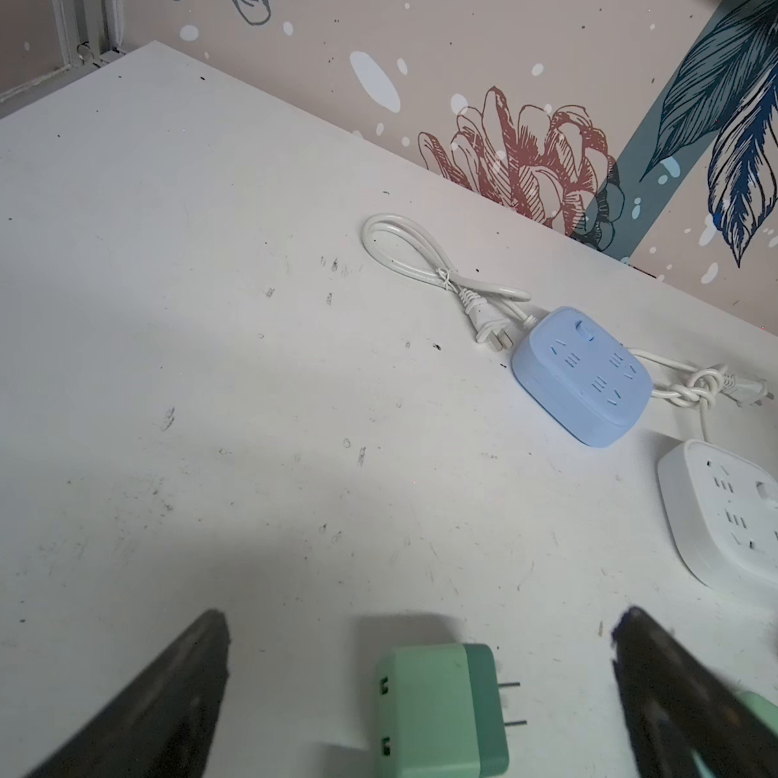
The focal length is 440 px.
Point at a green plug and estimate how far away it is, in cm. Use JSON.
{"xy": [437, 714], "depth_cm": 16.2}
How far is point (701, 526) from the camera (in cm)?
28.1
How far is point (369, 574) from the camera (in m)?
0.210
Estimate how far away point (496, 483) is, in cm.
27.1
